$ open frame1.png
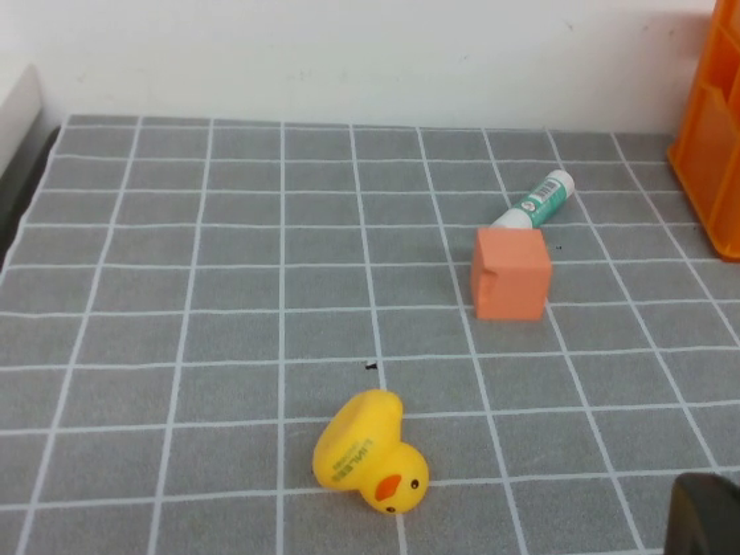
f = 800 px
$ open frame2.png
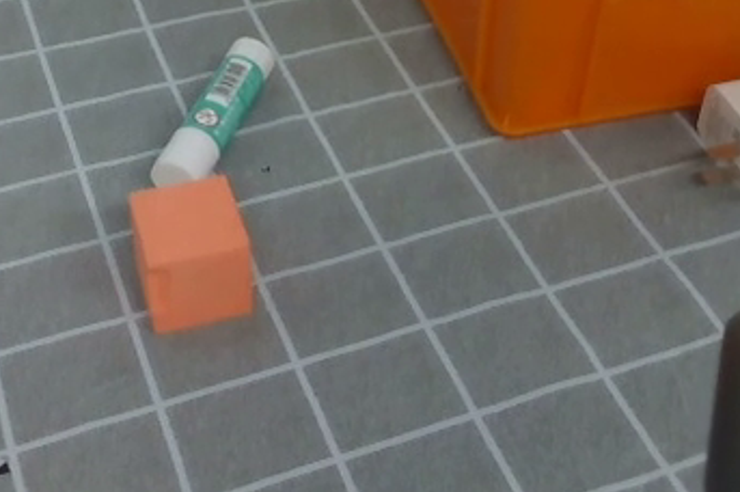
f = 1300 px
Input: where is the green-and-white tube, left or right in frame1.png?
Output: right
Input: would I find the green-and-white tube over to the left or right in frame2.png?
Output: left
